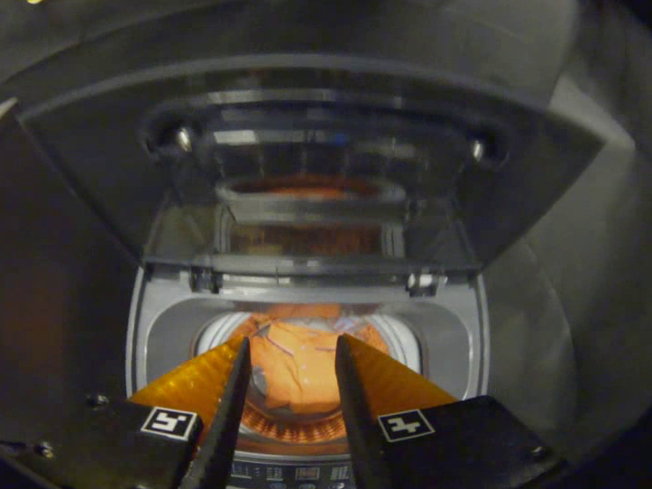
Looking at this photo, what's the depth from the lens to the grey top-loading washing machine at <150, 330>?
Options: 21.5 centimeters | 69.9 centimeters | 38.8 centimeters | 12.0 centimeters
21.5 centimeters
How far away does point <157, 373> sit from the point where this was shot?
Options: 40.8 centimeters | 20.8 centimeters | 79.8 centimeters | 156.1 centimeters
20.8 centimeters
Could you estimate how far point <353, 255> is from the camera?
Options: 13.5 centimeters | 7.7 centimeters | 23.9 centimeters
23.9 centimeters
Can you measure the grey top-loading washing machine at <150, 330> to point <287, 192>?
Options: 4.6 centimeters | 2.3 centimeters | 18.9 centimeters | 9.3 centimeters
18.9 centimeters
